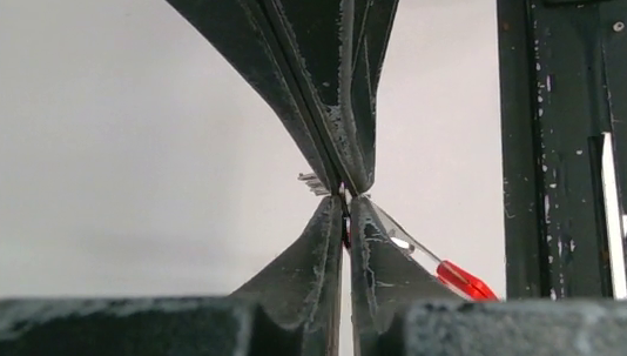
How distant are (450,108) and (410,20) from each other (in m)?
0.11

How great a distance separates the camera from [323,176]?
0.14 meters

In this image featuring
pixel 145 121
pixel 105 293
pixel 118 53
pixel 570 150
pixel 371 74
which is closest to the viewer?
pixel 371 74

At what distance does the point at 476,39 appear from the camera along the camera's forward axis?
0.49 metres

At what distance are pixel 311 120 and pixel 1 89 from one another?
2.279 ft

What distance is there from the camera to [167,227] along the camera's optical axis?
1.792ft

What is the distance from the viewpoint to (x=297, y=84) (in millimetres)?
113

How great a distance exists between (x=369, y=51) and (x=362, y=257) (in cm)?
6.9

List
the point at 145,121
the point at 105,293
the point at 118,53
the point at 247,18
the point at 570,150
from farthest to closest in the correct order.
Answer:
the point at 118,53, the point at 145,121, the point at 105,293, the point at 570,150, the point at 247,18

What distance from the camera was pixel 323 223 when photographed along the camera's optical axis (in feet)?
0.40

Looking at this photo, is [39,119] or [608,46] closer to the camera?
[608,46]

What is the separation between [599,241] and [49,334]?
45.5 centimetres

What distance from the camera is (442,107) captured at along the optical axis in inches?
19.09

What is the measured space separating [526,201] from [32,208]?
54.1 cm

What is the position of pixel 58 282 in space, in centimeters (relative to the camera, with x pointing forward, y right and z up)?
(57.0, -27.3, -11.1)

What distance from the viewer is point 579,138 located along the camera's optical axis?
0.43m

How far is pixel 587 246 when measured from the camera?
0.41 m

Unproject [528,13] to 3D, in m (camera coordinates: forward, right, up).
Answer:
(0.485, 0.218, 0.166)

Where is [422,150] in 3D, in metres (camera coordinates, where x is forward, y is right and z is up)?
(0.480, 0.105, 0.026)

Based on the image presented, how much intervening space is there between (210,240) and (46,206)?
8.55 inches

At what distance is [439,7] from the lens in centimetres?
51.3

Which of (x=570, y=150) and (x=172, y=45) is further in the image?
(x=172, y=45)

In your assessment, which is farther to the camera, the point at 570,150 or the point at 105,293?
the point at 105,293
